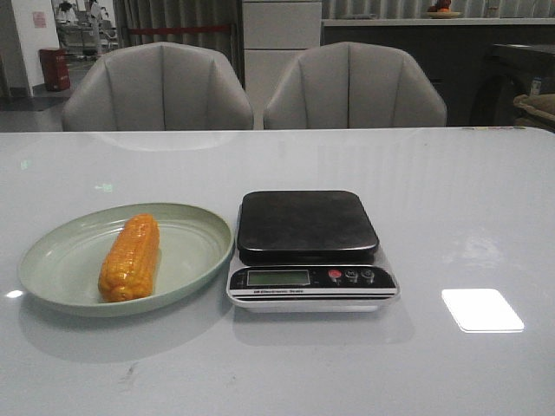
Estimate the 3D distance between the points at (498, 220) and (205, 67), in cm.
91.5
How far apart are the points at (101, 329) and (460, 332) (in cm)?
29.6
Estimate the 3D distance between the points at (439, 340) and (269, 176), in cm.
41.3
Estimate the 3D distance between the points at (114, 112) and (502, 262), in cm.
104.0
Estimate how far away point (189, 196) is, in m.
0.62
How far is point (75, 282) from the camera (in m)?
0.40
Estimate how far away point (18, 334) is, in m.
0.35
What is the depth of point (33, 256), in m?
0.41
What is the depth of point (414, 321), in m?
0.36
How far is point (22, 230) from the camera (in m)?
0.52
